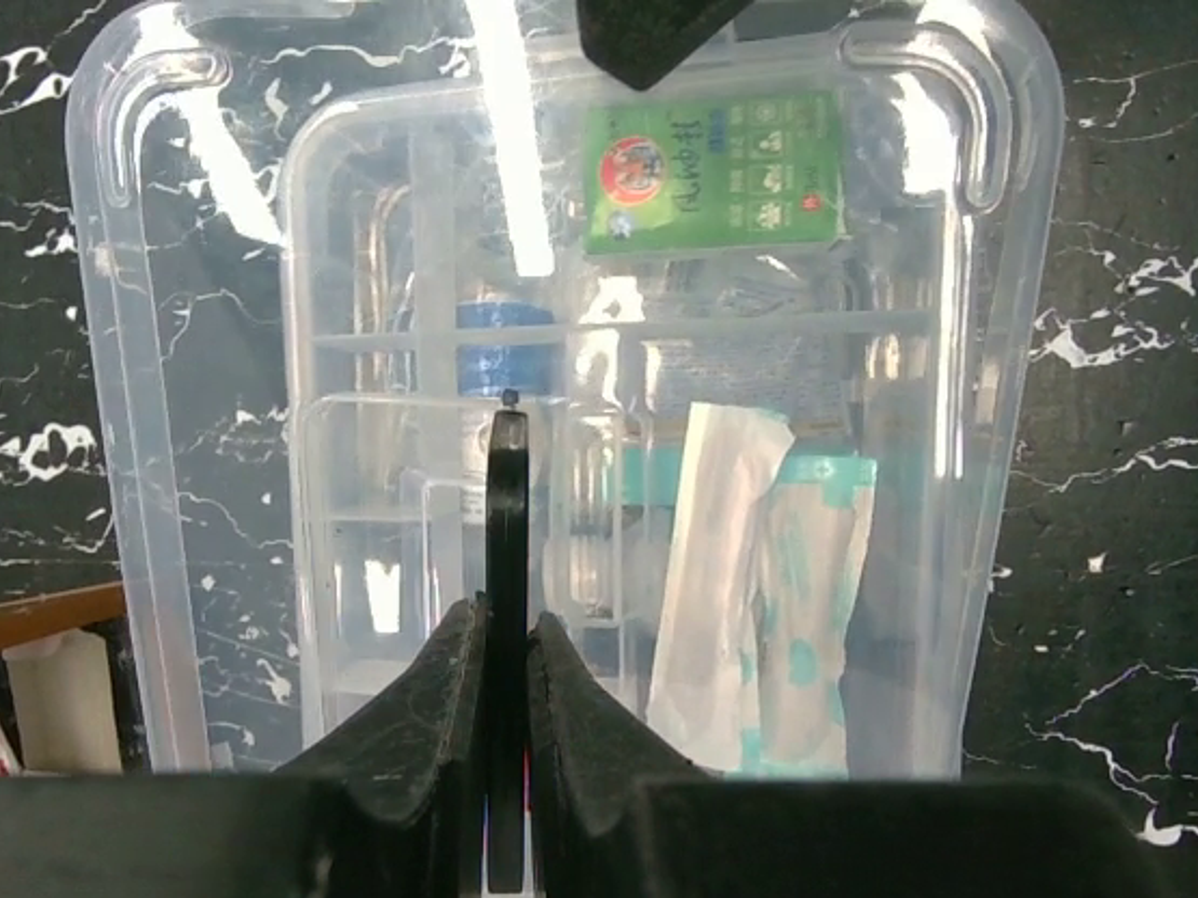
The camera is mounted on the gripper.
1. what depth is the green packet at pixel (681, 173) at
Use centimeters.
18.7 centimeters
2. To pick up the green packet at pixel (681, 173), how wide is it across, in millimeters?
31 millimeters
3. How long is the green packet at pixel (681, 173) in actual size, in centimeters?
5.5 centimeters
